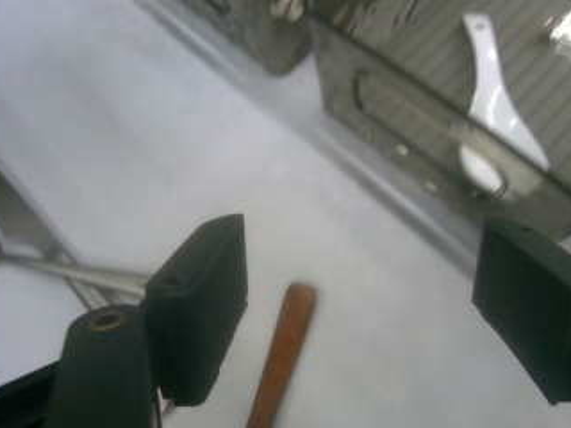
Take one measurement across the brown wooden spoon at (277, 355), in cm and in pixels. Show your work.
Physical size ≈ 1.5 cm
Endpoints: (267, 352), (296, 361)
Size in pixels = √((296 − 267)² + (361 − 352)²) = 30 px
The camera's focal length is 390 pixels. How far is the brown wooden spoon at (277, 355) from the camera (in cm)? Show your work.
Depth = focal length × physical size ÷ size in pixels = 390 × 1.5 ÷ 30 = 19.5 cm
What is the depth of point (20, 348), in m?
0.205
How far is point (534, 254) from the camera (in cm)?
7.6
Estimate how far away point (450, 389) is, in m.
0.182
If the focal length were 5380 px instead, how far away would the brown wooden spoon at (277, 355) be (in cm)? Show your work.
Depth = focal length × physical size ÷ size in pixels = 5380 × 1.5 ÷ 30 = 269.0 cm
